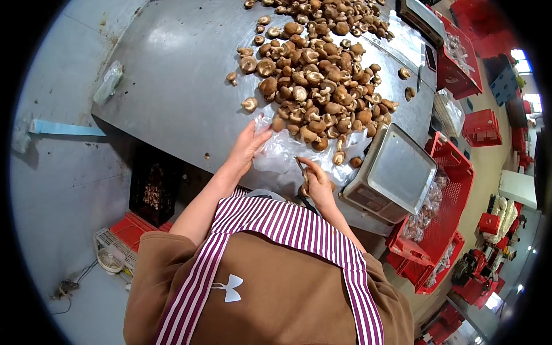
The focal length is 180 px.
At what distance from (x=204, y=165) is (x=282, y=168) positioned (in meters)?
0.284

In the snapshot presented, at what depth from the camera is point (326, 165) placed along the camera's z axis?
58.9cm

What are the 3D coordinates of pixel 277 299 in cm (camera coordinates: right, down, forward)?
(-0.3, 15.1, 16.9)

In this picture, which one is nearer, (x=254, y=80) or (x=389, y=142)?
(x=389, y=142)

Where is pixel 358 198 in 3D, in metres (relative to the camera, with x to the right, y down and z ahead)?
(0.292, 0.098, 0.609)

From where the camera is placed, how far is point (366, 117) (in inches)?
21.77

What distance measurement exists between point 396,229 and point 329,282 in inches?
27.07

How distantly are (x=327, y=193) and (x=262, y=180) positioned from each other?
29.8cm

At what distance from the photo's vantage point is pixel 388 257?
142.3cm

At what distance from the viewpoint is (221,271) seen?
0.190 meters

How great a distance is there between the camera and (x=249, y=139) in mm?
406

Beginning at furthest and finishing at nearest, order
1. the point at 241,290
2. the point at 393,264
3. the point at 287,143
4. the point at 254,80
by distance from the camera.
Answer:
the point at 393,264, the point at 254,80, the point at 287,143, the point at 241,290

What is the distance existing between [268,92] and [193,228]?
439mm

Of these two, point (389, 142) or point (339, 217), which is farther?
point (389, 142)

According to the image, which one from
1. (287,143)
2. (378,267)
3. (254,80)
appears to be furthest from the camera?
(254,80)

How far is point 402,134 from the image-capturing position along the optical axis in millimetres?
510

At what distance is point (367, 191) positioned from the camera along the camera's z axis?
57.4 cm

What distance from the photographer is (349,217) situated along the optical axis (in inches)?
25.77

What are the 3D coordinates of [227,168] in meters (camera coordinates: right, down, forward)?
(-0.119, -0.008, 0.388)

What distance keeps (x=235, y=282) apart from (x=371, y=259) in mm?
336

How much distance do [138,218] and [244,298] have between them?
61.71 inches

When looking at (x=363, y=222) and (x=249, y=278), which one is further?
(x=363, y=222)

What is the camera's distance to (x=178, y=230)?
0.332 m
